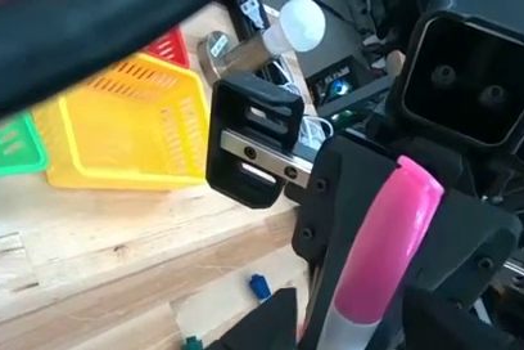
1. Find the gripper-frame vertical offset from the pointing axis to the pink-capped marker near (392, 232). Report lengths in mm.
22 mm up
2. How far does the pink-capped marker near (392, 232) sit to either side of the jaws? Report lengths in mm.
8 mm to the right
